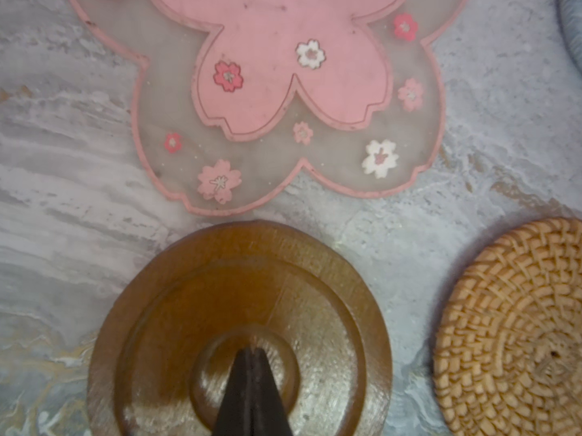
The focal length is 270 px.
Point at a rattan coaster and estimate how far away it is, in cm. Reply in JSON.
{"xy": [539, 353], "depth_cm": 11.6}
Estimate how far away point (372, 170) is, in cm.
10.9
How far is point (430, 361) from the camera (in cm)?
11.6
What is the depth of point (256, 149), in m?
0.103
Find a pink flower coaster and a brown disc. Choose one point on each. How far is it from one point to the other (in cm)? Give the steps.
Pink flower coaster: pixel (308, 66), depth: about 10.4 cm
Brown disc: pixel (248, 283), depth: about 9.7 cm
Offset across the image: about 7.9 cm
Depth offset = 10.4 - 9.7 = 0.7 cm
Distance = sqrt(offset across the image^2 + depth offset^2) = sqrt(7.9^2 + 0.7^2) = 7.9 cm
